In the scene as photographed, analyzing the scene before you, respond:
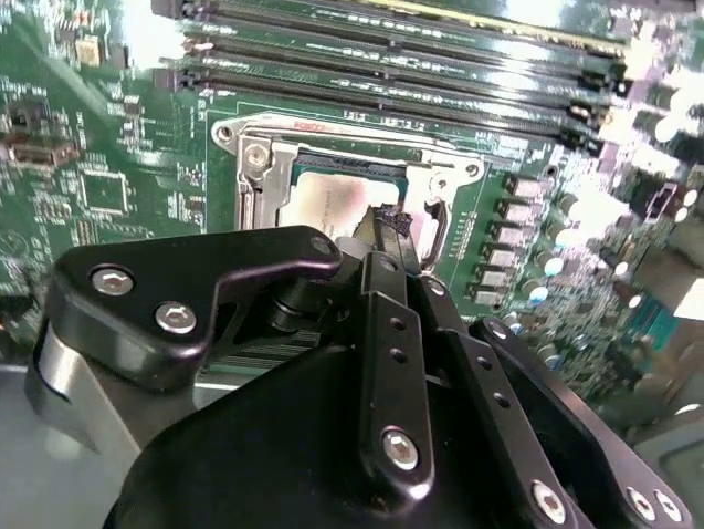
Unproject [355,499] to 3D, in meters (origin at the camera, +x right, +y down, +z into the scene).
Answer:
(0.000, 0.033, 0.061)

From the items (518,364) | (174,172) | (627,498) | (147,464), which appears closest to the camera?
(147,464)

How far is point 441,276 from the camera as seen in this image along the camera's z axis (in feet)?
0.636

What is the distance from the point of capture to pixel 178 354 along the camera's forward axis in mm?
67

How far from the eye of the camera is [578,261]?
19.4 centimetres

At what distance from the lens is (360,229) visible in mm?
161

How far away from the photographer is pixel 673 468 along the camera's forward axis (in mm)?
173

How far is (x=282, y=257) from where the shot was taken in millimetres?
101

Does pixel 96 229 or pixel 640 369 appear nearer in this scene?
pixel 96 229

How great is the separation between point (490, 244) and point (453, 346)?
0.323 ft

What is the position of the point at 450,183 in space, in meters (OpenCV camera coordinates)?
(0.038, -0.031, 0.168)

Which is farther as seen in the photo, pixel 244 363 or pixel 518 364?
pixel 244 363

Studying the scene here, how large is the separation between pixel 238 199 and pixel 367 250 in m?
0.057

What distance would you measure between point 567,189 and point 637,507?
0.422 ft

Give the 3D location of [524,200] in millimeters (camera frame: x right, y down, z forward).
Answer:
(69, -25, 174)

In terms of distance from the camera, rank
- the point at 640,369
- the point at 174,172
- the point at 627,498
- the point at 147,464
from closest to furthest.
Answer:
the point at 147,464 < the point at 627,498 < the point at 174,172 < the point at 640,369

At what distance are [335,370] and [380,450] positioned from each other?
0.024m

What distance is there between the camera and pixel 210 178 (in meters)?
0.167

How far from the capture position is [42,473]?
16.4cm

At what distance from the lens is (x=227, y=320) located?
9.8 cm
